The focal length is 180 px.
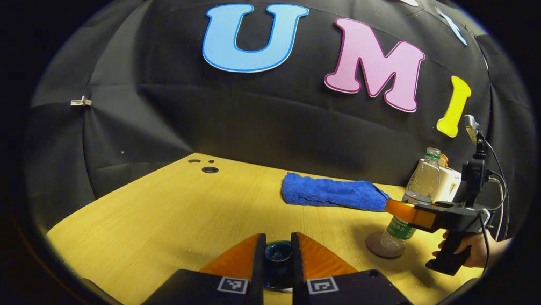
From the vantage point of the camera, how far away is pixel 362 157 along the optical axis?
53.2 centimetres

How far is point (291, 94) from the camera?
481 millimetres

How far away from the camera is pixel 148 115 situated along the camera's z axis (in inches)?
21.23

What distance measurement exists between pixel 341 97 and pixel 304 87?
0.114 m

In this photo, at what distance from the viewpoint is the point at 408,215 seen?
0.178 metres

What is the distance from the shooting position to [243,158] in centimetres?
61.7

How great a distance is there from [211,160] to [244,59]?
0.419m

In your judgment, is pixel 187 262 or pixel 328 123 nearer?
pixel 187 262

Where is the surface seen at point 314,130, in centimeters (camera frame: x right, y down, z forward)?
(13.6, -7.7, 52.2)

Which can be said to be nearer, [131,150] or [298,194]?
[298,194]

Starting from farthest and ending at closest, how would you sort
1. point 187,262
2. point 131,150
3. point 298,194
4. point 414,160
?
point 131,150 > point 414,160 > point 298,194 > point 187,262

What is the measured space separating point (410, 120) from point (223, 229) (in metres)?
0.659

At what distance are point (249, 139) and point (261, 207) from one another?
0.934ft

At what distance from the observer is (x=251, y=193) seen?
431 millimetres

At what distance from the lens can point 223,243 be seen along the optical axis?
9.30 inches

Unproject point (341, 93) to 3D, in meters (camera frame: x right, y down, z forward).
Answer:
(0.209, -0.199, 0.453)

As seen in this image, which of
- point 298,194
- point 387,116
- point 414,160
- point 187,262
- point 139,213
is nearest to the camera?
point 187,262

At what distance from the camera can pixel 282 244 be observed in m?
0.122

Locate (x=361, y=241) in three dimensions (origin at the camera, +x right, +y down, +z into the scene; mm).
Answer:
(177, 195, 259)

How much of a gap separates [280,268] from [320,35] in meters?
0.586

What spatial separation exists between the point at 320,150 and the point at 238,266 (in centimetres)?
50.8

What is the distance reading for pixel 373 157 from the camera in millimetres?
524

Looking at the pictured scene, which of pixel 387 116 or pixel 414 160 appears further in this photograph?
pixel 414 160
